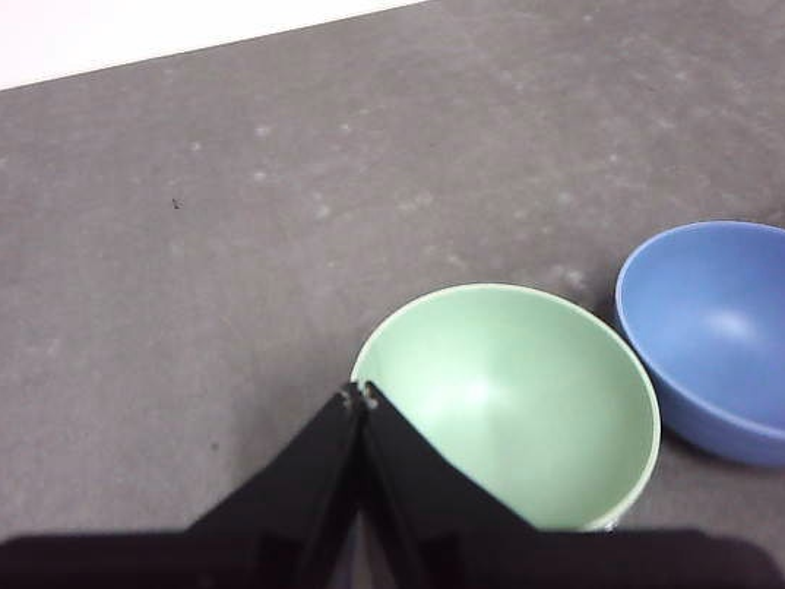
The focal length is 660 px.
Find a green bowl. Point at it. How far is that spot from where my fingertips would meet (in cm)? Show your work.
Where the fingertips would meet: pixel (358, 404), depth ≈ 13.3 cm
Green bowl: pixel (518, 385), depth ≈ 39.9 cm
Ahead = object depth - fingertip depth = 39.9 - 13.3 = 26.6 cm
Right of the fingertips ≈ 9.6 cm
Down from the fingertips ≈ 4.2 cm
Straight-line distance = √(ahead² + right² + down²) = √(26.6² + 9.6² + 4.2²) = 28.6 cm
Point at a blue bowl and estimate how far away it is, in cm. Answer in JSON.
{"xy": [717, 297], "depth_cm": 42.6}
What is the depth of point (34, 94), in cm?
73.5
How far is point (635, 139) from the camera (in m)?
0.593
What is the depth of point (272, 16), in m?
0.786
